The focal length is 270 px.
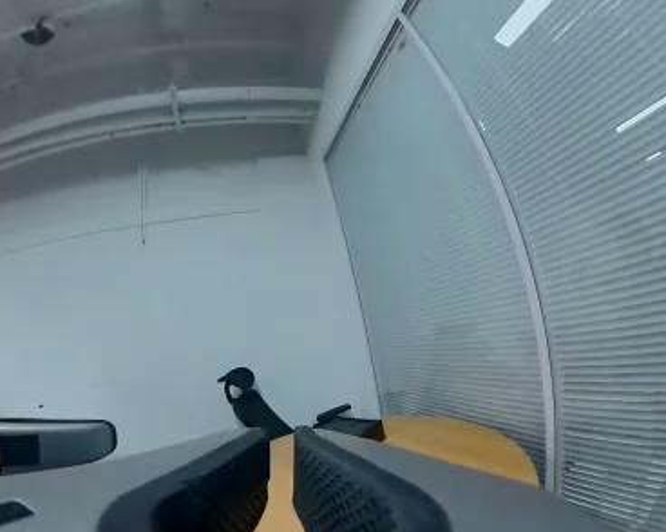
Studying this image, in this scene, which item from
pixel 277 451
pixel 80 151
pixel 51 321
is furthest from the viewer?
pixel 80 151

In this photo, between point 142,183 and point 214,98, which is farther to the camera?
point 142,183

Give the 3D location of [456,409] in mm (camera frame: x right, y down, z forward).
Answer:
(576, 624, 1115)

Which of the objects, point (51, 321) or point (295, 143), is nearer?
point (51, 321)

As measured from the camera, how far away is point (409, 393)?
144.8 cm

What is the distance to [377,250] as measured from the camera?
1630 millimetres

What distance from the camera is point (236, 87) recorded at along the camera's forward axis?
1631 millimetres

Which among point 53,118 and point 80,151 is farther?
point 80,151

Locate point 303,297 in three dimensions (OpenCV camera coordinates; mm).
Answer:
(-214, 231, 1979)

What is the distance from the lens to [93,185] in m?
1.693

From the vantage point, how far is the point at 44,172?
1.556 m

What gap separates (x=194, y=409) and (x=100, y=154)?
2266 millimetres

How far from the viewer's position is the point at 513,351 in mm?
866

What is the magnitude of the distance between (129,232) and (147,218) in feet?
0.588

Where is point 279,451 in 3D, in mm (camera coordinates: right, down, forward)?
(-202, 792, 1001)

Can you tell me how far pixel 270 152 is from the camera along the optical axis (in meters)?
2.258

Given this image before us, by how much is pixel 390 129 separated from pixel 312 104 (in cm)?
94.5

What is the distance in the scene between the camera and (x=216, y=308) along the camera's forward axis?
5.795 feet

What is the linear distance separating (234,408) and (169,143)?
2.158m

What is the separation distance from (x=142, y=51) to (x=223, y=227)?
157.8cm

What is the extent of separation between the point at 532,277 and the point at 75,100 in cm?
319.0

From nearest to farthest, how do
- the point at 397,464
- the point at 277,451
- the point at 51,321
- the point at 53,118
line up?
the point at 397,464
the point at 277,451
the point at 53,118
the point at 51,321

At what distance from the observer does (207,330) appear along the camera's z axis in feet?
5.596
